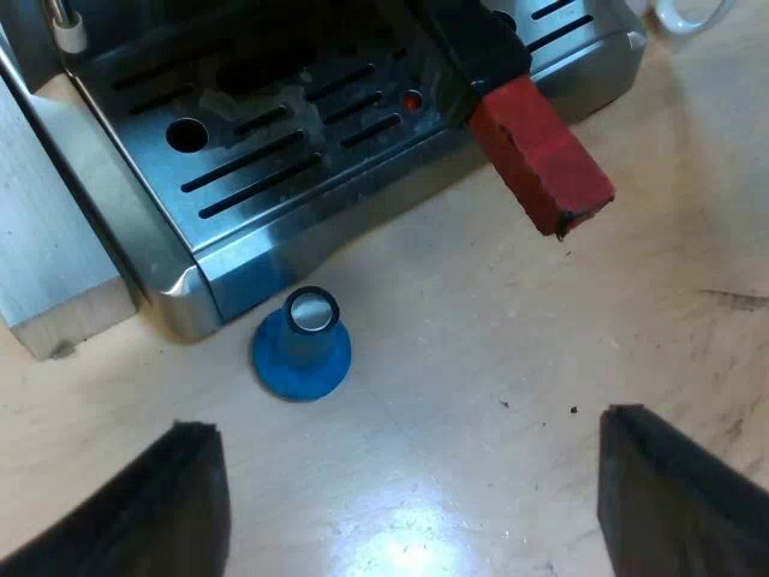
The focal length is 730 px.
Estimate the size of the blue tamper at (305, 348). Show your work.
True span ≈ 5.0 cm
Edge pixels: (270, 313), (340, 383)
Span in the image = √((340 - 270)² + (383 - 313)²) = 99 px
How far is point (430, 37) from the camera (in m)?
0.225
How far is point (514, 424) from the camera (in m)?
0.390
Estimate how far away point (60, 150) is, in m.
0.342
